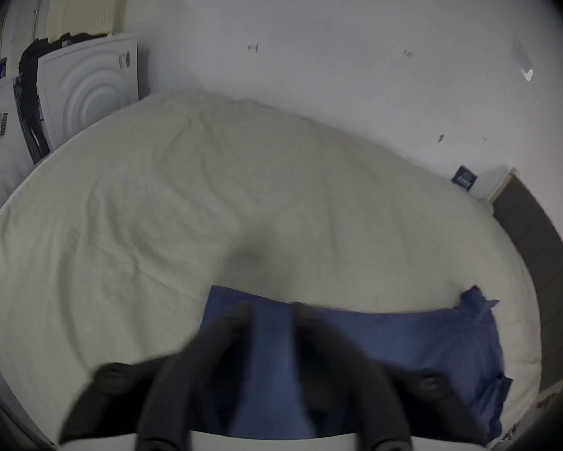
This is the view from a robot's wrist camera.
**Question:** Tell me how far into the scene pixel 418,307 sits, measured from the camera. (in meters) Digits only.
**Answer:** 0.266

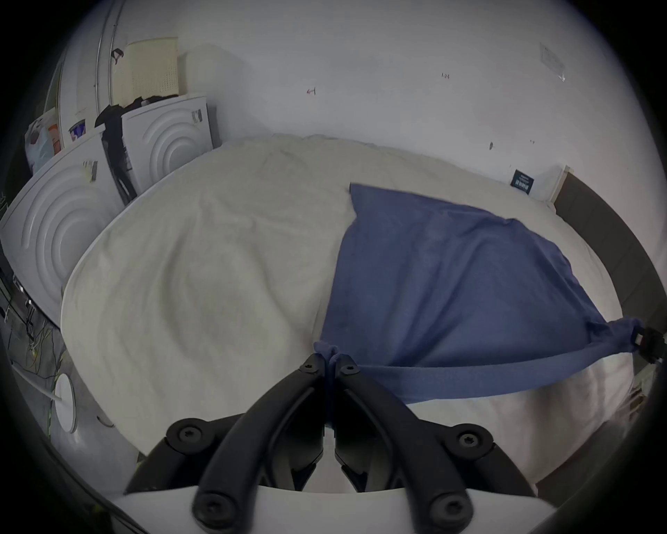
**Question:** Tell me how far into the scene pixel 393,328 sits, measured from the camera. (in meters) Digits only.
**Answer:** 0.193

